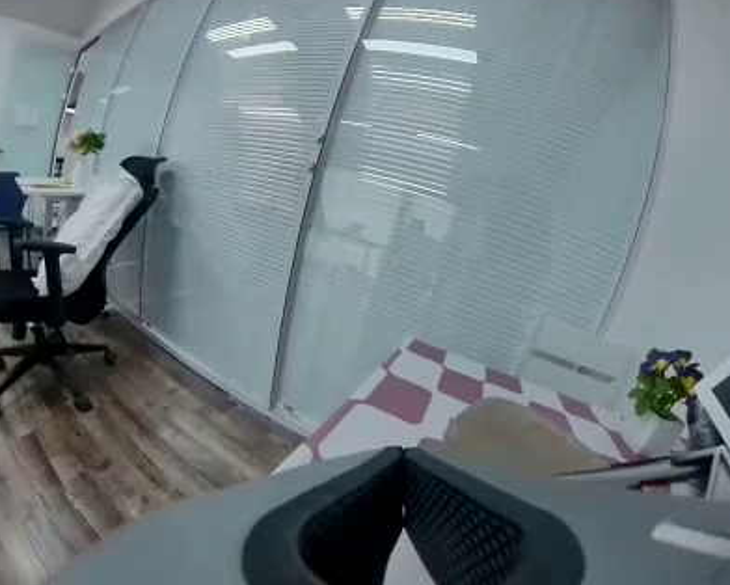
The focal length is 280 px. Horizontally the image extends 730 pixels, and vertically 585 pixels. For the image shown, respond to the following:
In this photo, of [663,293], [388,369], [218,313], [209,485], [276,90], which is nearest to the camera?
[388,369]

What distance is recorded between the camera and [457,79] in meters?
0.77

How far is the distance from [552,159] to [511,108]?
203mm

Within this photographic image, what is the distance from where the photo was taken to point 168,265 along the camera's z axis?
1.38 m

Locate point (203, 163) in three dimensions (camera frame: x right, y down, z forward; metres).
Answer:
(-0.757, -0.606, 1.204)

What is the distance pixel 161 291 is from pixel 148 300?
18.0cm

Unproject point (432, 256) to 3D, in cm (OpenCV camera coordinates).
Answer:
(21.3, -11.7, 87.0)

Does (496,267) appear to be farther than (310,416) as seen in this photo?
No

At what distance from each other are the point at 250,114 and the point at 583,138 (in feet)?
4.06

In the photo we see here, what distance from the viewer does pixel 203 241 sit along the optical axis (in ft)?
4.09

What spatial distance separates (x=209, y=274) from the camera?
1256mm

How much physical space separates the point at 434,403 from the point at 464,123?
84.8cm

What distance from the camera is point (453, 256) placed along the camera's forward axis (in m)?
0.85

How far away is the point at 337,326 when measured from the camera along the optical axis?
3.377ft

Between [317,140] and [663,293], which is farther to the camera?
[317,140]

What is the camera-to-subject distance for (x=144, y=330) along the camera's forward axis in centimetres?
153.7

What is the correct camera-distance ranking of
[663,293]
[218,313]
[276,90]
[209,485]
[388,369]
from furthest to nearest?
1. [218,313]
2. [276,90]
3. [209,485]
4. [663,293]
5. [388,369]

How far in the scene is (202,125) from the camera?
1.19m

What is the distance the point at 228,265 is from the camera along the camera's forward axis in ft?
3.94

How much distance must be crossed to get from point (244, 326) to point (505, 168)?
1169 millimetres

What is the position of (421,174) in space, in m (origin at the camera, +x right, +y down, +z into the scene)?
(0.173, -0.379, 0.854)

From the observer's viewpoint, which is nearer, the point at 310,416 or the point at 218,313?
the point at 310,416

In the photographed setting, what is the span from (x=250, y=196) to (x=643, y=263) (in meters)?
1.42
